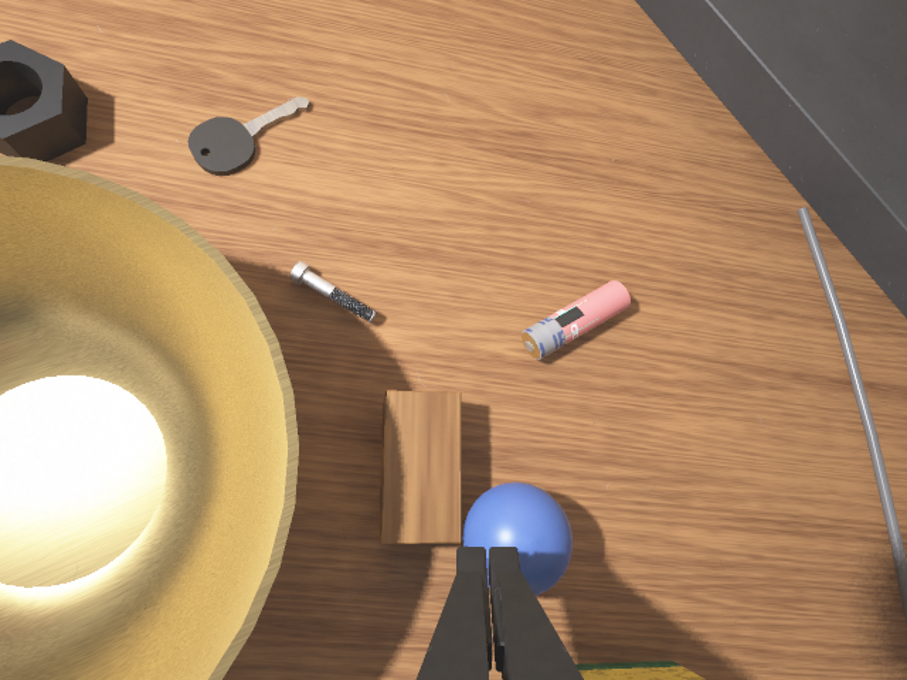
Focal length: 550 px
how much to move the arm left or right and up or down so it lines up with the bolt seen at (330, 291)
Use meters.
Answer: Left 0.060 m / up 0.052 m.
Calculate the gripper-frame translation, excluding approach, that aligns the gripper with the bowl seen at (132, 438). Use meters.
Answer: Left 0.128 m / up 0.008 m.
Are you pointing at the block seen at (420, 468) closely enough that the miss is under 0.05 m? Return a boolean.
Answer: True
Operator question: how far should I jog the arm left/right and up/down to center on the nut seen at (50, 116) in meters?
Answer: Left 0.165 m / up 0.118 m.
aim check on the ball seen at (523, 529), tolerance 0.03 m
Return a boolean.
Answer: True
Before approaching the battery seen at (576, 319), how far must I move horizontally and vertically to be lined up in meters?
Answer: Right 0.042 m / up 0.038 m.
How far are you from the surface at (397, 64)? Measure from the fingertips. Use meters.
Answer: 0.228 m.
